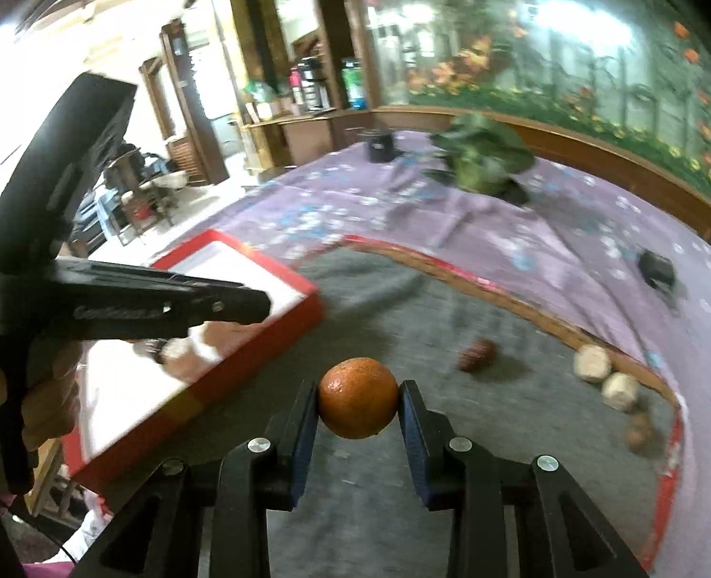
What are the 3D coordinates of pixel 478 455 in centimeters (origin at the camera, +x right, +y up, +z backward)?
(3.4, -4.5, -6.6)

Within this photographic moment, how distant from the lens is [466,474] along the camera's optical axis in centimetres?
6.0

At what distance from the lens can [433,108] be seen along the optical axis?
3.764 ft

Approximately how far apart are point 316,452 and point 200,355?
0.429ft

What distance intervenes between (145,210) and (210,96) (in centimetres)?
202.7

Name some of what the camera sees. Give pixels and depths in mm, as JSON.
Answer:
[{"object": "small orange", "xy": [359, 398], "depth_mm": 102}, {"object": "grey mat", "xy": [375, 501], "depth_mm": 132}]

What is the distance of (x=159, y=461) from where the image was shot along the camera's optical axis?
153 millimetres

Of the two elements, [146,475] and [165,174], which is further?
[165,174]

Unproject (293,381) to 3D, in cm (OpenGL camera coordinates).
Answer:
(-4.4, -6.5, -19.7)

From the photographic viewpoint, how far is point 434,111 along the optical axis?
1.14m

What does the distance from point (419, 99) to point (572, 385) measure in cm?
144.5

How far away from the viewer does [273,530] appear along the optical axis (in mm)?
120

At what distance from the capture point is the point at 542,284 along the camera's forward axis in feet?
0.74

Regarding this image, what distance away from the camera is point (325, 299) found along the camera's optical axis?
258 mm

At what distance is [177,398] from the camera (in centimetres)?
15.9

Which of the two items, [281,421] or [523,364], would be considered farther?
[523,364]

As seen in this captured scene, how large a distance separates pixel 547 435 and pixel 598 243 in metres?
0.27

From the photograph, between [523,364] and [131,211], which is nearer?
[523,364]
